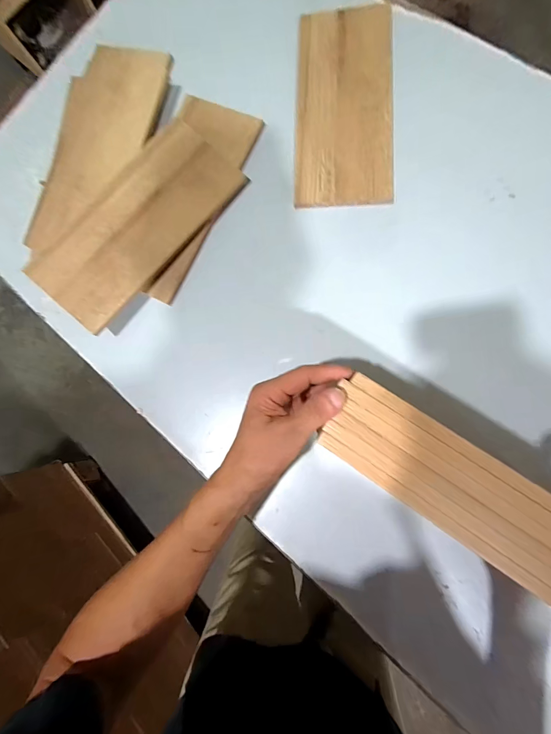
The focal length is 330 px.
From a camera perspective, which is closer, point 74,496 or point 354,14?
point 354,14

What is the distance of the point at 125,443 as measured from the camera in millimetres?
1398

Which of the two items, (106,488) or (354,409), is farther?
(106,488)

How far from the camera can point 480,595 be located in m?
0.374

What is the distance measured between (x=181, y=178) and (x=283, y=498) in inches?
17.79

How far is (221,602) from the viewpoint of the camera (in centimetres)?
58.9

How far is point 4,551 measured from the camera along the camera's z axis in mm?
804

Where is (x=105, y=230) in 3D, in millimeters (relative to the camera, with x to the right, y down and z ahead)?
(-230, -185, 451)

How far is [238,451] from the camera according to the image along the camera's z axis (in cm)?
28.7

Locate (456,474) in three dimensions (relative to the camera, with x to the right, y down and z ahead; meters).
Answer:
(0.149, 0.089, 0.274)

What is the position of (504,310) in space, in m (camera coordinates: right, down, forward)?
(0.288, -0.071, 0.417)

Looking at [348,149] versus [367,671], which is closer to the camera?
[348,149]

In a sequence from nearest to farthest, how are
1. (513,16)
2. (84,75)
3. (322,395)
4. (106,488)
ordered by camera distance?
1. (322,395)
2. (84,75)
3. (106,488)
4. (513,16)

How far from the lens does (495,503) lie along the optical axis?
26.9 cm

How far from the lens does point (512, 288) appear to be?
1.347 ft

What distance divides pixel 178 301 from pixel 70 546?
3.061 ft

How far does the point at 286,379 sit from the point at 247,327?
0.200 metres

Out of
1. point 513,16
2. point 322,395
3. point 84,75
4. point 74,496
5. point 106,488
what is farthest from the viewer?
point 513,16

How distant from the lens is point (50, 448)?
4.814 feet

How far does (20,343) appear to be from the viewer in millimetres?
1422

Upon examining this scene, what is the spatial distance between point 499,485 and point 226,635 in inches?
17.84

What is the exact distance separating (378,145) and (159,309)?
374 millimetres

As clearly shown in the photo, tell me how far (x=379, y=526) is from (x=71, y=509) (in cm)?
102.6
